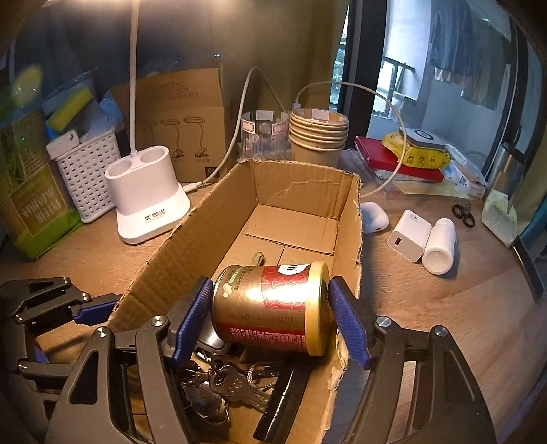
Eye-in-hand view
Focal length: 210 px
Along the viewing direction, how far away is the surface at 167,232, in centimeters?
Its depth is about 23.3 centimeters.
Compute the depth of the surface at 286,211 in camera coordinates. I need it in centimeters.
I'd estimate 25.9 centimeters.
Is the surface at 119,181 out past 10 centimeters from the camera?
Yes
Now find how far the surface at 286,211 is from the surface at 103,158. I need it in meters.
Approximately 0.261 meters.
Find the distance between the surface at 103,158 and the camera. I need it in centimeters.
The surface at 103,158 sits about 20.8 centimeters away.
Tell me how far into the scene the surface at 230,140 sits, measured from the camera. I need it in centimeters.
Close to 27.6 centimeters.
